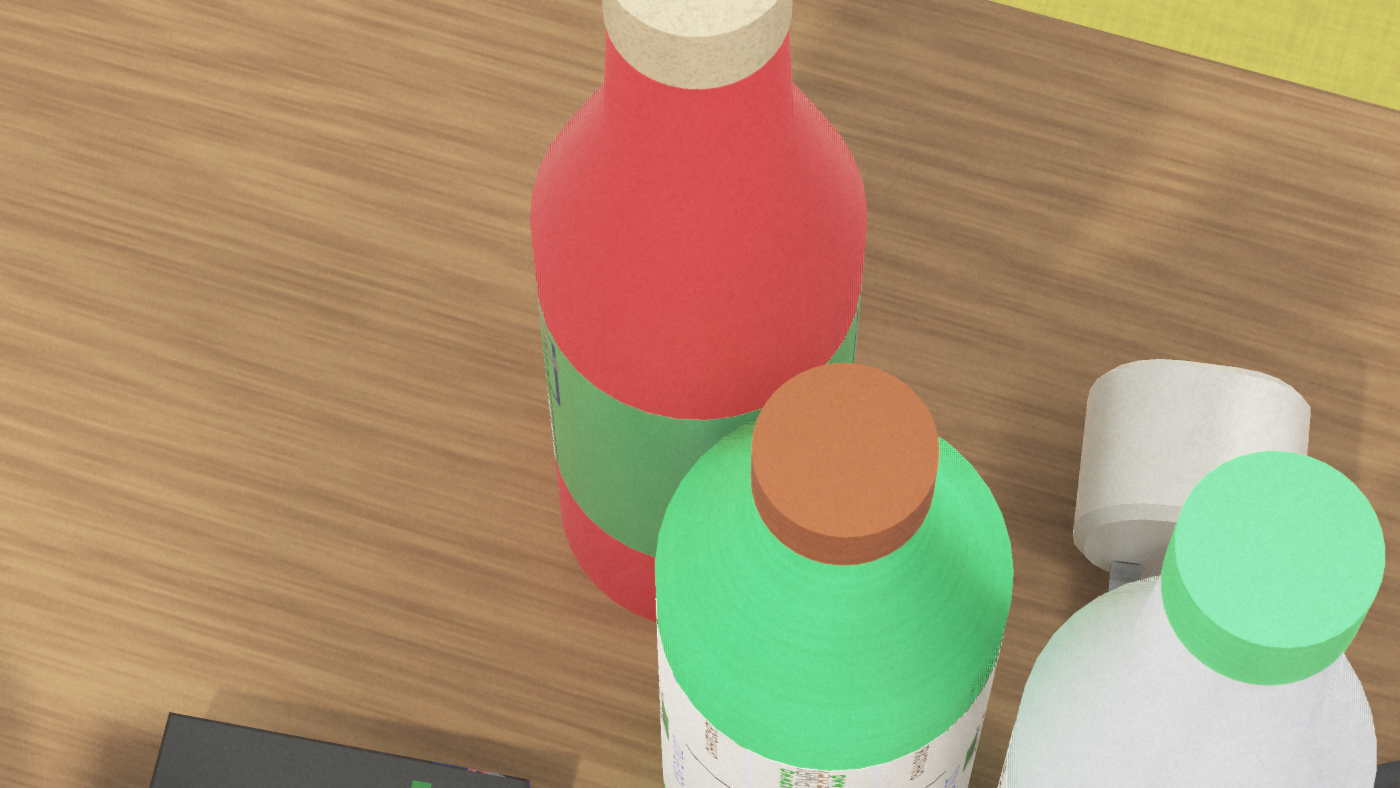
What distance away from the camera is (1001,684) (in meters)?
0.740

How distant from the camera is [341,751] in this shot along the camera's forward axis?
0.705 metres

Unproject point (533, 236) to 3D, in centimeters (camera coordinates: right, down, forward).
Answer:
(-2.9, -2.8, 62.7)

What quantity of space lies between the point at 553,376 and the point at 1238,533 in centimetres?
19.1

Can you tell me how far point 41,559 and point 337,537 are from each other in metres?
0.063

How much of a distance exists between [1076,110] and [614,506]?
165 millimetres

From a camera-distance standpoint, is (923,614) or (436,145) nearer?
(923,614)

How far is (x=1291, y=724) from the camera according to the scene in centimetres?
53.7

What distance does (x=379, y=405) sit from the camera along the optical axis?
30.10 inches

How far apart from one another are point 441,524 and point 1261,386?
0.175 meters

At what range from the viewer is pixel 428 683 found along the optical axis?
2.428 feet

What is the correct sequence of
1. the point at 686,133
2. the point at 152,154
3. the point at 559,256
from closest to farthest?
the point at 686,133, the point at 559,256, the point at 152,154

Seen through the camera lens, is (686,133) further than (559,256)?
No

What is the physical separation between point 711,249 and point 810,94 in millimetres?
204

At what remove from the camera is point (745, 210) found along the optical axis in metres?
0.591

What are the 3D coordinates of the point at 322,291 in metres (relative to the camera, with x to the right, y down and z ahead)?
(-0.083, -0.022, 0.775)

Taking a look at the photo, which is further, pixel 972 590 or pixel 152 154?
pixel 152 154

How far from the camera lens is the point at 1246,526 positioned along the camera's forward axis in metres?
0.507

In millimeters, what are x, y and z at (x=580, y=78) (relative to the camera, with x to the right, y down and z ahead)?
(-27, -71, 795)

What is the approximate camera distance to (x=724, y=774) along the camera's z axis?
2.113ft

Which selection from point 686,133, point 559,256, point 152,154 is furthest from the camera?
point 152,154

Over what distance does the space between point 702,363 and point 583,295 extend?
0.078 feet

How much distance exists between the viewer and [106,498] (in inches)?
29.78
